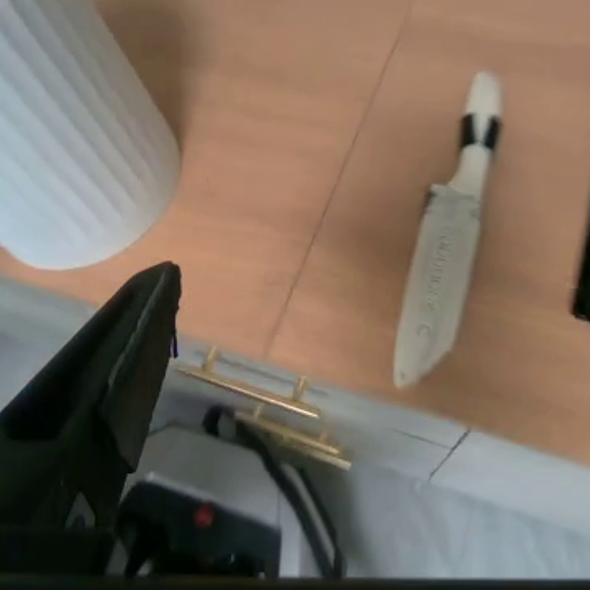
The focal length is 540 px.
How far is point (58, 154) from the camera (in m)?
0.327
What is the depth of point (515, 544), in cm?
100.5
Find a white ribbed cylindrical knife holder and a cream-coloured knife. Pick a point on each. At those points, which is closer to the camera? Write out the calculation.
White ribbed cylindrical knife holder: at (5, 123), depth ≈ 29.1 cm
Cream-coloured knife: at (451, 240), depth ≈ 39.0 cm
Depths: 29.1 < 39.0
Closer: white ribbed cylindrical knife holder
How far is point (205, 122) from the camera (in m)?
0.457
